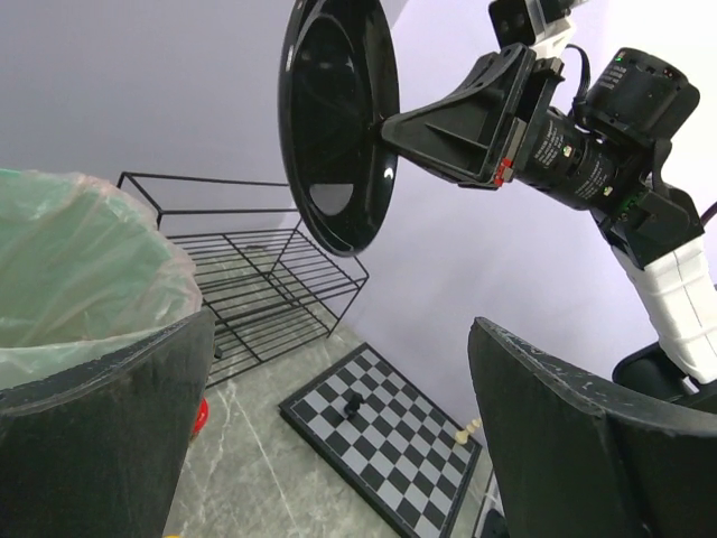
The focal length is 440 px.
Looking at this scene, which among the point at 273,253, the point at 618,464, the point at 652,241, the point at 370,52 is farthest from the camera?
the point at 273,253

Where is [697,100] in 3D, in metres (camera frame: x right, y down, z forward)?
(0.256, -0.129, 0.326)

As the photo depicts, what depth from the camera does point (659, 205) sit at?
34.2 cm

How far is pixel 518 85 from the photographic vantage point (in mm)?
302

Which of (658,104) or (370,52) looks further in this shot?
(658,104)

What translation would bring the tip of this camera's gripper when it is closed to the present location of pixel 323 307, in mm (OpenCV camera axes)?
(-72, 65, 861)

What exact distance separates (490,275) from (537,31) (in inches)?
23.58

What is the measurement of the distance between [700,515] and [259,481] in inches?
23.76

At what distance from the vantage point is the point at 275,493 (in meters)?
0.574

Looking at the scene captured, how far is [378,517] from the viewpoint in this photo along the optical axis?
0.629m

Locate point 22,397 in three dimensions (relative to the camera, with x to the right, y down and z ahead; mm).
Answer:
(-59, 22, 77)

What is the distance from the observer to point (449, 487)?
0.728 m

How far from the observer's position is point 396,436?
0.757 m

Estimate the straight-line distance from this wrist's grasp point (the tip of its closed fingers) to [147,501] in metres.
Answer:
0.074

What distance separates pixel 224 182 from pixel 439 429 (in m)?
0.624

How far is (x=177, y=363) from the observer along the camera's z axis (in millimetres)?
120

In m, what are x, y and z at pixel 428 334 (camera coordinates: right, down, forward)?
(0.156, 0.137, 0.957)

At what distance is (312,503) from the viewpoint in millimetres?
591

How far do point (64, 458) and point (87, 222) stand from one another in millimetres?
429

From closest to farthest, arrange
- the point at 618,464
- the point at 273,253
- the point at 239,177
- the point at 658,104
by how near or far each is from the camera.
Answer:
the point at 618,464, the point at 658,104, the point at 239,177, the point at 273,253

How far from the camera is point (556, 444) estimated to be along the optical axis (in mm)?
82

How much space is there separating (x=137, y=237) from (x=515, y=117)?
0.360m

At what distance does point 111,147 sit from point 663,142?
25.76 inches

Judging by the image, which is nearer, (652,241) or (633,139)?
(633,139)

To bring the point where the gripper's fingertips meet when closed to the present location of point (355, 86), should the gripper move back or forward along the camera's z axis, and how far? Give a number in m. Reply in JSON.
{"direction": "forward", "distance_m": 0.118}

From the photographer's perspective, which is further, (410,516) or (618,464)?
(410,516)

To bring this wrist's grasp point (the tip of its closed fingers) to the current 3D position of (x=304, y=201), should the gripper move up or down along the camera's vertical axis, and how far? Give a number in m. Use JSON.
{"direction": "up", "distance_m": 0.050}
